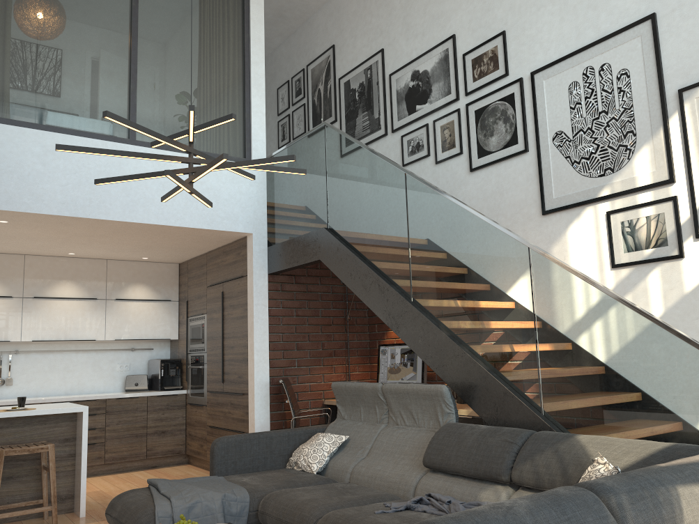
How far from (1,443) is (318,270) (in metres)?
3.18

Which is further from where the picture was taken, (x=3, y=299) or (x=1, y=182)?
(x=3, y=299)

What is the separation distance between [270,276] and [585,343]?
354 cm

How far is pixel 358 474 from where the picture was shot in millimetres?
3945

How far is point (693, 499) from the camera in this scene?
2004 mm

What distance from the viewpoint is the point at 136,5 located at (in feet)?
18.8

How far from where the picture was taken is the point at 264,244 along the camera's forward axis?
6116 millimetres

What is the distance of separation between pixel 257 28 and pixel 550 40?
3.05 meters

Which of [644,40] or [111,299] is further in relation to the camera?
[111,299]

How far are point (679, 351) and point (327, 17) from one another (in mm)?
6332

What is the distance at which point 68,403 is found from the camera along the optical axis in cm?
543

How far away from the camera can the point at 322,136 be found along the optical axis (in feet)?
18.0

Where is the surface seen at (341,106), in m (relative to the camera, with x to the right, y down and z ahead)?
(-0.09, -1.84, 7.35)

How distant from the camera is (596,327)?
10.3 feet

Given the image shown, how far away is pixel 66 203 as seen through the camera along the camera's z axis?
512 cm

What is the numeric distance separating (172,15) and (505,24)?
3.13 m

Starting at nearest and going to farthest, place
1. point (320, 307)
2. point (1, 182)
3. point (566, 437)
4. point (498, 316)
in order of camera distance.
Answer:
point (566, 437)
point (498, 316)
point (1, 182)
point (320, 307)

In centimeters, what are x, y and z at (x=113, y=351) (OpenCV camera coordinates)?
(-284, 108, 745)

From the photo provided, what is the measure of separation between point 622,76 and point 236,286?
3.96 m

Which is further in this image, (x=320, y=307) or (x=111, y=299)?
(x=111, y=299)

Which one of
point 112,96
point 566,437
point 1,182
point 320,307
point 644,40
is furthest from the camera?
point 320,307

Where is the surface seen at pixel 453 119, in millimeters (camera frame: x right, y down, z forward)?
(969, -1329, 5762)

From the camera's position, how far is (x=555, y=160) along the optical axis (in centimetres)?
478
